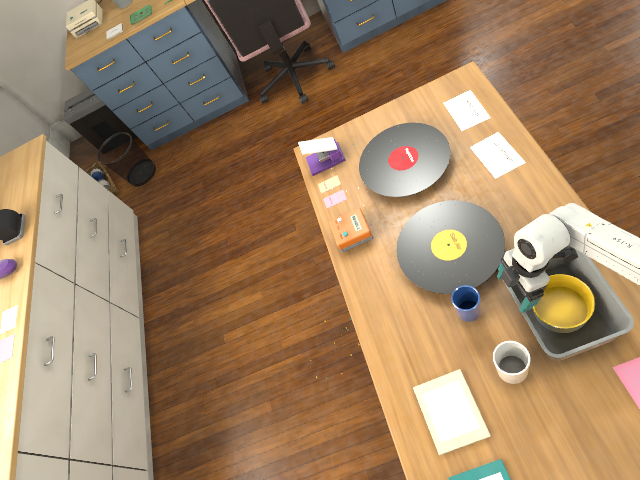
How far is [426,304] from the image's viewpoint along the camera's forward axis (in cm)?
134.8

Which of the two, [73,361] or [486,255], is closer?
[486,255]

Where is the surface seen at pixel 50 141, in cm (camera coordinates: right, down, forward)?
(-201.2, -73.5, 361.6)

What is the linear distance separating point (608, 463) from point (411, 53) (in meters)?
2.561

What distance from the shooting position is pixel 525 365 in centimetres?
118.2

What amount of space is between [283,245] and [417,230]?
129.7cm

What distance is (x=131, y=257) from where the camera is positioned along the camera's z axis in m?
2.833

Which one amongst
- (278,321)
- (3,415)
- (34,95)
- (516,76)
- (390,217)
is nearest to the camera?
(390,217)

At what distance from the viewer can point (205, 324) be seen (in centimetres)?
256.2

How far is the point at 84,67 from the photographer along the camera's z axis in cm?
282.1

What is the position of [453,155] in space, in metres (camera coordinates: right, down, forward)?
(0.429, -0.272, 1.557)

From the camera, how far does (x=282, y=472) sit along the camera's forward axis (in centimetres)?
205.6

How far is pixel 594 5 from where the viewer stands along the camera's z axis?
8.807ft

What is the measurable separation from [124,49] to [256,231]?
1.305 m

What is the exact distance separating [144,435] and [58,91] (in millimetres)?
2585

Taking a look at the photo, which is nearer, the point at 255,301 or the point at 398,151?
the point at 398,151

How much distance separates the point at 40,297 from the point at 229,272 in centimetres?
93.4

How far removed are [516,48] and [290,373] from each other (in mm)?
2162

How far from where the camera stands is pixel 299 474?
2.028 m

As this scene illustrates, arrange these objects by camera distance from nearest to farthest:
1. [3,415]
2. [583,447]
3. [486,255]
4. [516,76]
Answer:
[583,447] → [486,255] → [3,415] → [516,76]

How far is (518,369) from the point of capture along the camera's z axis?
1183mm

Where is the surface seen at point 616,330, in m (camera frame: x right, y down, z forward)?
(0.695, 0.212, 1.134)

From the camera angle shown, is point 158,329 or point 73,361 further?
point 158,329
